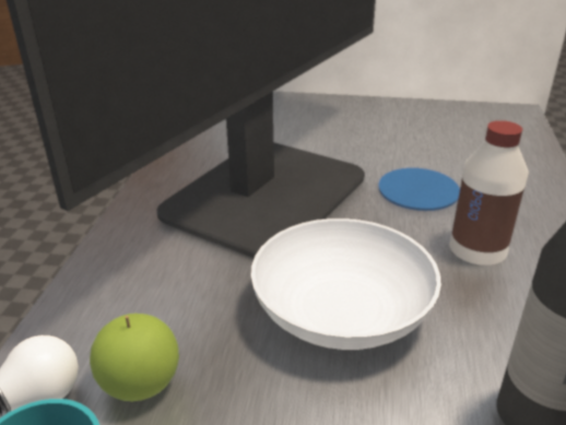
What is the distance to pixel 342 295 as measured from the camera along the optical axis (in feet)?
1.758

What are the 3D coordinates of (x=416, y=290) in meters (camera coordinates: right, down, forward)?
(0.118, 0.069, 0.519)

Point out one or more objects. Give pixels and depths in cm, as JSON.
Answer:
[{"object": "monitor", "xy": [183, 75], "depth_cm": 50.1}, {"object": "bulb", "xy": [23, 380], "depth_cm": 40.7}, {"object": "bottle", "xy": [490, 197], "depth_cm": 53.9}, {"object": "coaster", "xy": [419, 189], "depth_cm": 69.5}]

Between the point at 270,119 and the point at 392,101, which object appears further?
the point at 392,101

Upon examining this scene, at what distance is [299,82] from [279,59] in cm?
34.0

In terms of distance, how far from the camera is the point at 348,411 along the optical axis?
0.432 meters

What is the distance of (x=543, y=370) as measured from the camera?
37.5 cm

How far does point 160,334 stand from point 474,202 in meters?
0.312

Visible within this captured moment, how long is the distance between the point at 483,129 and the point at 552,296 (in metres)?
0.535

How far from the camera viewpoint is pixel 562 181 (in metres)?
0.716

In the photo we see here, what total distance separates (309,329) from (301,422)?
67 mm

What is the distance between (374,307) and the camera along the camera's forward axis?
20.55 inches

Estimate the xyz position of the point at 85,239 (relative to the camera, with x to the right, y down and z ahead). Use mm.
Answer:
(-209, 29, 620)

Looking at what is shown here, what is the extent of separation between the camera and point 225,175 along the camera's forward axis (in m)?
0.715

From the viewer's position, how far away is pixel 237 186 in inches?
26.45

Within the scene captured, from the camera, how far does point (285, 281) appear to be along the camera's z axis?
1.777 feet

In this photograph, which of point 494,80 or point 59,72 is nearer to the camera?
point 59,72
